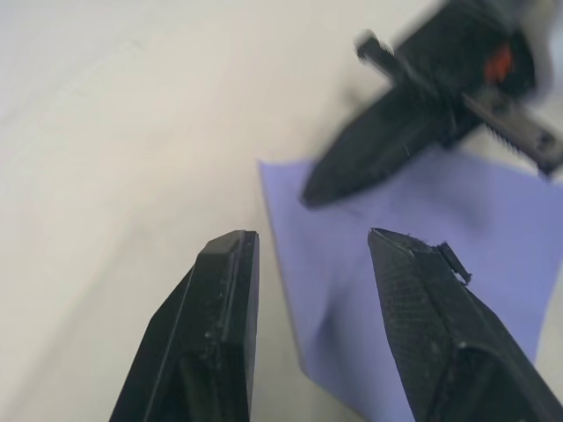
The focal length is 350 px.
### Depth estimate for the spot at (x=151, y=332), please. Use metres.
0.061 m

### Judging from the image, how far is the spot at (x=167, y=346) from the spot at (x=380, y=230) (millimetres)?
66 mm

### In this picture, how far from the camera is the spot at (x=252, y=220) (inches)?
6.6 in

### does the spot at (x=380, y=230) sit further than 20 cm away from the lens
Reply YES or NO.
NO

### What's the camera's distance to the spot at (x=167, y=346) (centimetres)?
5.8 cm

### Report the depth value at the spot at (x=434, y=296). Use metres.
0.062 m

